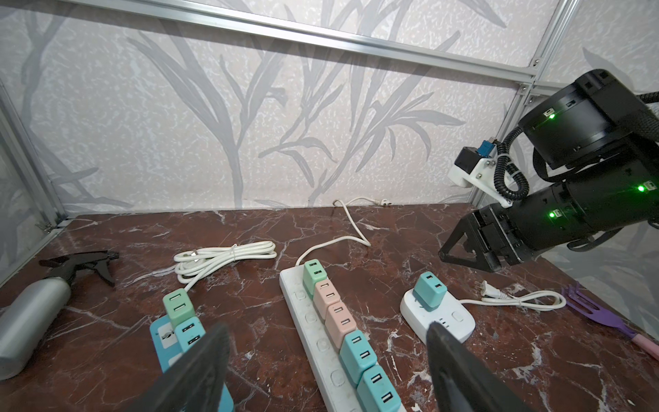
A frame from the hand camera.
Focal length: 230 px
camera proximity pixel (236, 371) vs pixel (78, 150): pixel (236, 371)
the purple fork @ (588, 314) depth estimate: 45.8 cm
viewer distance to pixel (397, 65): 58.0 cm
pixel (481, 296) z distance from camera: 47.1 cm
pixel (206, 235) depth from viewpoint: 51.7 cm
